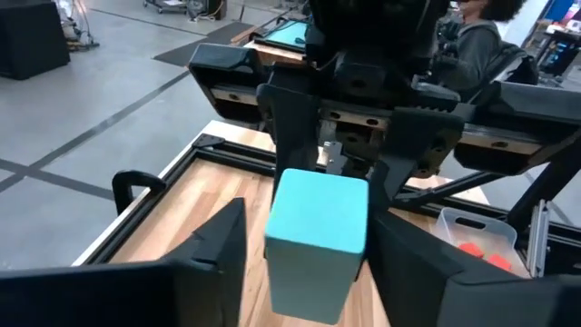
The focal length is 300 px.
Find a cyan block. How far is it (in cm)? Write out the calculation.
Position in the image: (315, 232)
Opposite edges: (266, 238), (362, 254)
Apparent size = √((362 - 266)² + (254 - 238)²) = 97 px
Real size ≈ 2.8 cm
Distance from the camera = focal length × real size / apparent size = 300 × 2.8 / 97 = 8.7 cm
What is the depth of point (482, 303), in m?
0.05
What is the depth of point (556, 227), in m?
0.67
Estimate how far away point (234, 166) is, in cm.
68.4
